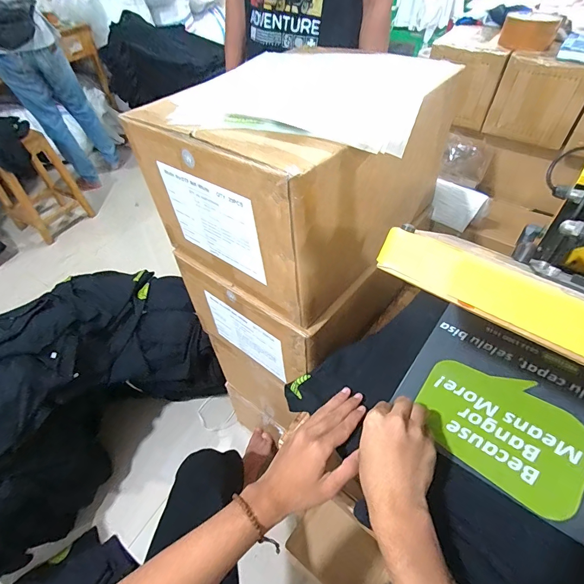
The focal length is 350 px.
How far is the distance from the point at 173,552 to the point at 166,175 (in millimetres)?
481

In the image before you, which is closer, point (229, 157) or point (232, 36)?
point (229, 157)

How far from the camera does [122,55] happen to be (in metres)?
2.020

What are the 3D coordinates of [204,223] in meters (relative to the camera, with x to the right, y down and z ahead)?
(-0.137, -0.106, 0.552)

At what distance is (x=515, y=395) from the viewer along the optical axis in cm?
49.1

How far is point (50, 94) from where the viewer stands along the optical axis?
5.946ft

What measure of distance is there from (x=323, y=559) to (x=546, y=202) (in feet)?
3.088

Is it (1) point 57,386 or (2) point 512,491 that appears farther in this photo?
(1) point 57,386

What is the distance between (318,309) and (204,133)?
292 millimetres

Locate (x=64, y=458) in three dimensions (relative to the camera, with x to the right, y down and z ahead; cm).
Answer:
(-60.2, 44.1, 93.5)

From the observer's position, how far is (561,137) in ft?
2.244

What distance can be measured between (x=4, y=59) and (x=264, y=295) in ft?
6.395

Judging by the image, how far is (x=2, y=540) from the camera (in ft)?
2.591

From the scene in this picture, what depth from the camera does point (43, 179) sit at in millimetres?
1980

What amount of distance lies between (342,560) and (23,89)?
2305mm

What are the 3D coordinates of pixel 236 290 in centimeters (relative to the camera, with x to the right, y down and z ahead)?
(-9.8, -0.2, 62.1)

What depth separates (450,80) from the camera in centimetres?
55.0

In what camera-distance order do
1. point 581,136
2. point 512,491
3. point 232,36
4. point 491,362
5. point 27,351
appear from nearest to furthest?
point 512,491, point 491,362, point 581,136, point 27,351, point 232,36

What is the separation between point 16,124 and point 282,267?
1.916m

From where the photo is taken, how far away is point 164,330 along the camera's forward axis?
1061 millimetres

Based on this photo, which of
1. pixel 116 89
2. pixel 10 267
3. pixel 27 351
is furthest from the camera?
pixel 116 89

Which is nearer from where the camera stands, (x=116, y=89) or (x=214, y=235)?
(x=214, y=235)

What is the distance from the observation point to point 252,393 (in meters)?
1.013
